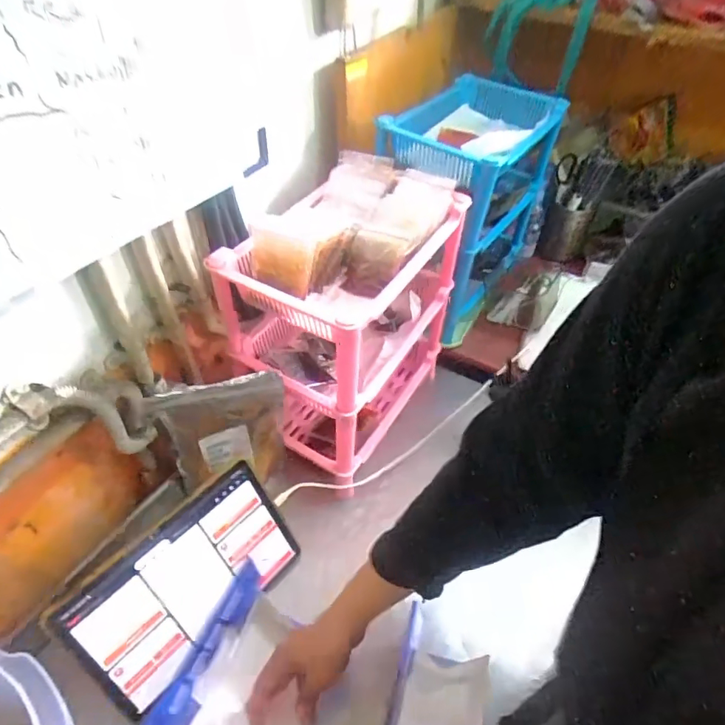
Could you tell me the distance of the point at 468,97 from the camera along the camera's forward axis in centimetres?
82.3

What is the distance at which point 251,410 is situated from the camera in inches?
24.96

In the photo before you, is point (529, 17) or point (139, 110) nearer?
point (139, 110)

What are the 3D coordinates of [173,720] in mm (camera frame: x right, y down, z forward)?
(-165, 312, 439)

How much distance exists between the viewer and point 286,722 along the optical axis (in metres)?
0.530

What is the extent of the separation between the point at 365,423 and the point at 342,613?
34.2 cm

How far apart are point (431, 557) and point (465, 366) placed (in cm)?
45.2

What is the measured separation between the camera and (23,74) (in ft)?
1.151

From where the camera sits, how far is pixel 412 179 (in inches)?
26.13

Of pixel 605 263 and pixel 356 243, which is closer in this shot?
pixel 356 243

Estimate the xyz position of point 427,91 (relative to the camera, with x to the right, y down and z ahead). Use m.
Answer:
(0.118, -0.494, 0.916)

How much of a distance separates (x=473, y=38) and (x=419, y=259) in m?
0.591

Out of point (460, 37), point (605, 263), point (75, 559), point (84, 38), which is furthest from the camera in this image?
point (605, 263)

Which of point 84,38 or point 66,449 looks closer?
point 84,38

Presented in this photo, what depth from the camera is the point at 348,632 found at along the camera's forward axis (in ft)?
1.617

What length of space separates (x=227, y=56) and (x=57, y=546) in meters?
0.607

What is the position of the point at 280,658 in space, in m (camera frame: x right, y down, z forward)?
(-0.084, 0.303, 0.515)

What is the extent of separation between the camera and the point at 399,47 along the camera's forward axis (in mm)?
736

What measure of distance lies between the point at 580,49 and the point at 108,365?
88.2 centimetres

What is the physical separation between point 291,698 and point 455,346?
1.918 ft

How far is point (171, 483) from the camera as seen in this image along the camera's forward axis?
676mm

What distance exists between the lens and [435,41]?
32.00 inches

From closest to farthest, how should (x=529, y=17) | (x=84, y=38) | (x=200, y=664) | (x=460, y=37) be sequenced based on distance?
(x=84, y=38), (x=200, y=664), (x=529, y=17), (x=460, y=37)
